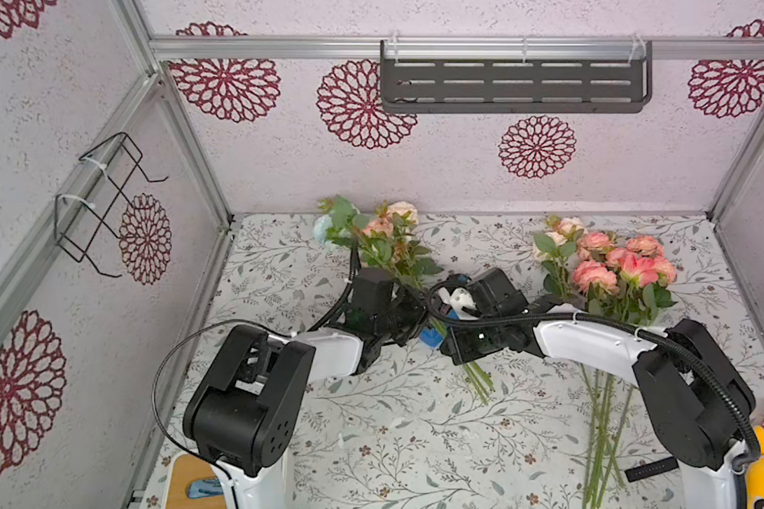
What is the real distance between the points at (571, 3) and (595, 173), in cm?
40.8
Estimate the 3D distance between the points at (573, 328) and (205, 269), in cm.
90.7
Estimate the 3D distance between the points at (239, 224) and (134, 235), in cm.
32.2
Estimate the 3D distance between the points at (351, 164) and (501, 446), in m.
0.68
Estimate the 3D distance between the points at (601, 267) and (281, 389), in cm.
74.2
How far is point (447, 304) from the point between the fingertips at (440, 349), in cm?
10.2
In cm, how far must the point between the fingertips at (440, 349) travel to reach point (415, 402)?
10.7
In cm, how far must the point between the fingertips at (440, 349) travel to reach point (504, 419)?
16.8
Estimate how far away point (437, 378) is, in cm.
97.3
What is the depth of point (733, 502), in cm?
59.7
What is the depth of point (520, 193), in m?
1.24
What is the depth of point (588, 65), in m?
0.96
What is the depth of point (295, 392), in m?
0.53
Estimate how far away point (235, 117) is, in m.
1.07
